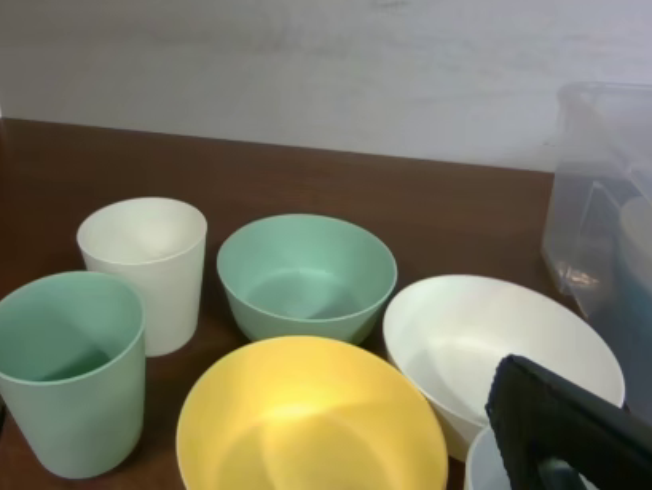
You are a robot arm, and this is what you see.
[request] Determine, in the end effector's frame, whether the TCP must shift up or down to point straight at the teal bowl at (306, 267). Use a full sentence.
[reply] In the end effector's frame, pointing straight at the teal bowl at (306, 267) requires the gripper to move down.
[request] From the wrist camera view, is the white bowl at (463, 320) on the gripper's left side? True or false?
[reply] False.
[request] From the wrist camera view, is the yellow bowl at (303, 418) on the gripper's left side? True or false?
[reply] False.
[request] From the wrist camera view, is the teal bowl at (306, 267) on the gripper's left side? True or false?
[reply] False.
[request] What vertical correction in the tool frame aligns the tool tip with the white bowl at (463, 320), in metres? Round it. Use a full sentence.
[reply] The up/down move of the end effector in its own frame that lines it up with the white bowl at (463, 320) is 0.15 metres down.
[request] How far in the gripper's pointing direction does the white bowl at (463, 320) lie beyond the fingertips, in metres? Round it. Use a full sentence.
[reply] Depth-wise, along the approach, the white bowl at (463, 320) lies in front of the fingers by 0.20 metres.
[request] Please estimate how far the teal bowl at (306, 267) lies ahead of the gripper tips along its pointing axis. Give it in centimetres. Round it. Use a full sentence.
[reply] Projected onto the approach axis, the distance from the fingertips to the teal bowl at (306, 267) comes to 28 centimetres.
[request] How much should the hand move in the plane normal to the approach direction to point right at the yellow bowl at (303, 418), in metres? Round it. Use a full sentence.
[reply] The sideways and vertical offset from the gripper's axis to the yellow bowl at (303, 418) is 0.03 metres right and 0.16 metres down.
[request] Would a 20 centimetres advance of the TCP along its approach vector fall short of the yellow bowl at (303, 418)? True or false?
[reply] False.
